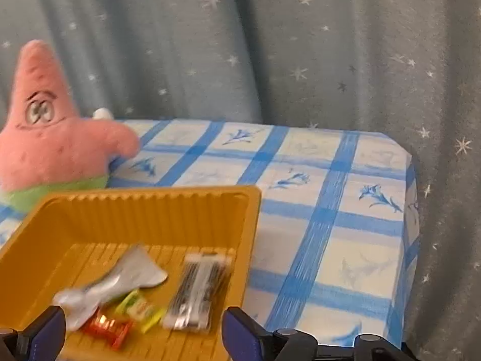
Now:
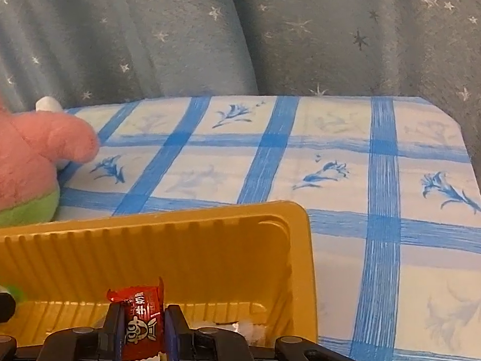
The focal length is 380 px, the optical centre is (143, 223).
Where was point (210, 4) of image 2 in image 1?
[230, 53]
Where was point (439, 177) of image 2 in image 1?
[375, 188]
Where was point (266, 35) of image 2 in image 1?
[272, 78]
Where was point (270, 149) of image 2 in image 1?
[259, 162]
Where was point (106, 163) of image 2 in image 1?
[143, 162]
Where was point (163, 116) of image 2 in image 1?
[187, 132]
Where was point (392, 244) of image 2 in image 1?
[327, 225]
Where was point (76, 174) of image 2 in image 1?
[120, 167]
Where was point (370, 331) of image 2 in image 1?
[300, 271]
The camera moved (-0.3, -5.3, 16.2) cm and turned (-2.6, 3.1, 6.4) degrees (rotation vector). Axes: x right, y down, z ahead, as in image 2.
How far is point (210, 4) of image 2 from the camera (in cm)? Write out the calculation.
Same point in image 1: (230, 53)
Lens distortion: too large to triangulate
Depth ≈ 39.0 cm
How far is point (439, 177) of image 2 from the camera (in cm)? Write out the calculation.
Same point in image 1: (375, 188)
Lens distortion: too large to triangulate
Depth ≈ 25.8 cm
